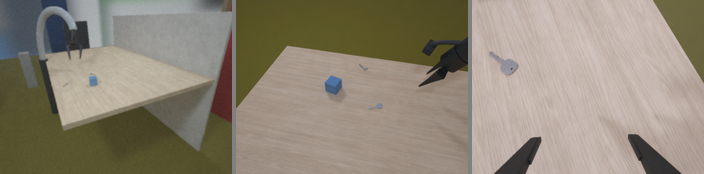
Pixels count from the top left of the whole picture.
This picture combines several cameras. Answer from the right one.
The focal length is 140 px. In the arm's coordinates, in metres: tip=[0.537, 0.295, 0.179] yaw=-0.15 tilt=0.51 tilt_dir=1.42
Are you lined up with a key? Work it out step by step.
Key: pixel (506, 64)
Spot straight below the gripper: (584, 129)
Offset right in the picture ≈ -0.125 m
Offset up in the picture ≈ 0.105 m
Picture right, in the arm's axes = (cos(yaw), sin(yaw)) = (cos(-0.15), sin(-0.15)) = (0.989, -0.149)
Picture up, in the arm's axes = (-sin(yaw), cos(yaw)) = (0.149, 0.989)
Move = offset right × picture right + offset up × picture up = -0.125 × (0.989, -0.149) + 0.105 × (0.149, 0.989) = (-0.108, 0.122) m
New position = tip + move = (0.537, 0.295) + (-0.108, 0.122) = (0.429, 0.417) m
Length of the move = √((-0.108)² + 0.122²) = 0.163 m
Lined up (within 0.02 m)? 0.163 ≥ 0.02, so no
